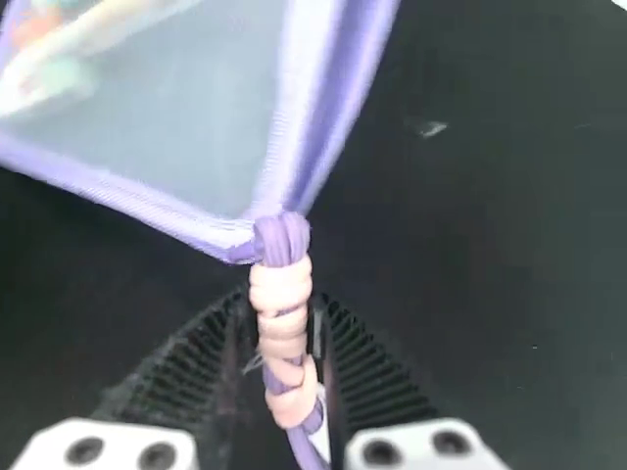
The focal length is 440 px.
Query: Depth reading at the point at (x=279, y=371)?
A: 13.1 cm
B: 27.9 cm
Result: A
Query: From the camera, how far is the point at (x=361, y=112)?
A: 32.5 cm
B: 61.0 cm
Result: A
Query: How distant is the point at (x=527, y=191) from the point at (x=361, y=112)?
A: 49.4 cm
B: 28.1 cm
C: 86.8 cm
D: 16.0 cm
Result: D
